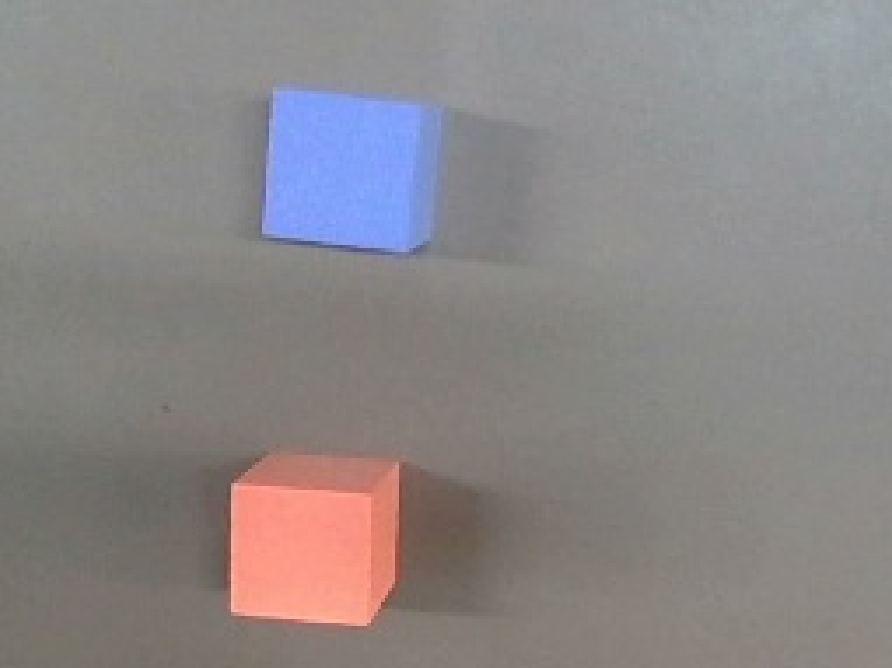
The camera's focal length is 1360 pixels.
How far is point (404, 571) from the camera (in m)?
0.652
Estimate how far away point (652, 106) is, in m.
0.594
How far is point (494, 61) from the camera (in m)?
0.595
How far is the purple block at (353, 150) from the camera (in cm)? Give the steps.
Physical size ~ 6.1 cm
Edge pixels: (343, 246), (360, 96)
Size in the image = sqrt((360 - 343)**2 + (246 - 96)**2) = 151 px
Distance from the camera = focal length * physical size / size in the image = 1360 * 6.1 / 151 = 54.9 cm
